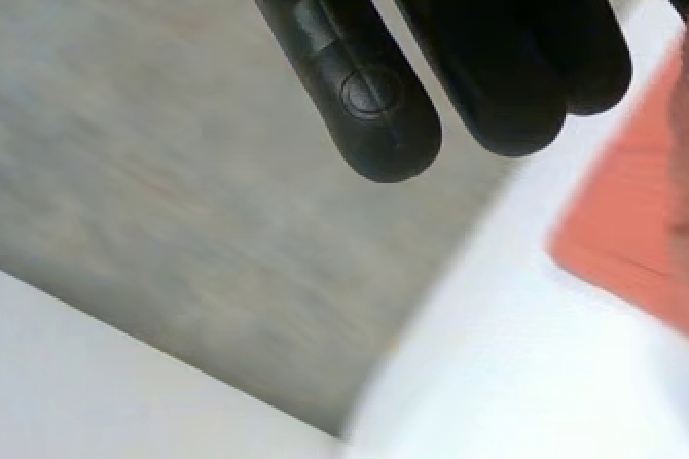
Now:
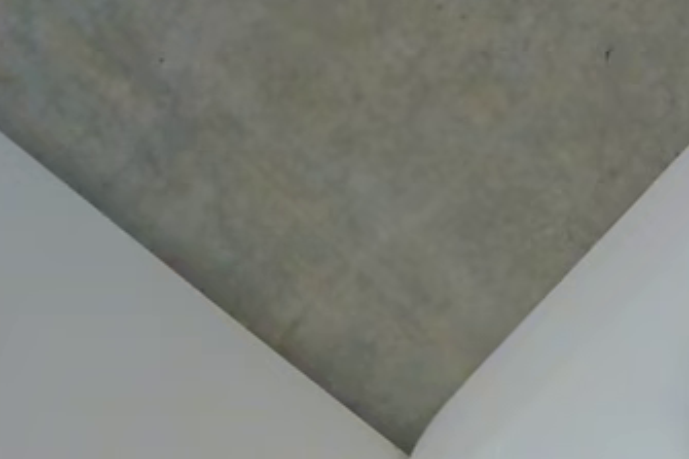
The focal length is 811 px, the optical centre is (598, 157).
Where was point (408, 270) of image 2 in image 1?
[309, 254]
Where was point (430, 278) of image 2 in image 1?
[334, 258]
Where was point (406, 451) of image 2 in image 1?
[336, 436]
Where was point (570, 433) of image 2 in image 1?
[500, 371]
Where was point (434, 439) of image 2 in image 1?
[363, 415]
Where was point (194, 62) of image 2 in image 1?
[36, 71]
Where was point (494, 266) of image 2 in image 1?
[398, 235]
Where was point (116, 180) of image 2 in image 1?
out of view
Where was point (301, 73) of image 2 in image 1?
[158, 66]
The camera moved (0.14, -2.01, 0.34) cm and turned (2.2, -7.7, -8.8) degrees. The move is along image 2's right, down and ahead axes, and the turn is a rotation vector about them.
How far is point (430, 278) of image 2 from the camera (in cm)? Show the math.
Match in image 1: (334, 258)
Lens distortion: small
With the camera's turn undone = (334, 258) rotated by (-2.2, 7.7, 8.8) degrees = (435, 253)
Shift in y = 253 - 278 = -25 px
Pixels from centre = 253 - 157 = 96 px
Depth = (focal length * move down - pixels from centre * move ahead) / shift = (811 * (-2.01) - 96 * 0.34) / (-25) = (-1630.11 - 32.64) / (-25) = -1662.75 / (-25) = 66.5 cm
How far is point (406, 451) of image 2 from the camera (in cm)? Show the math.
Match in image 1: (336, 436)
Lens distortion: small
With the camera's turn undone = (336, 436) rotated by (-2.2, 7.7, 8.8) degrees = (409, 426)
Shift in y = 426 - 451 = -25 px
Pixels from centre = 426 - 157 = 269 px
Depth = (focal length * move down - pixels from centre * move ahead) / shift = (811 * (-2.01) - 269 * 0.34) / (-25) = (-1630.11 - 91.46) / (-25) = -1721.57 / (-25) = 68.9 cm
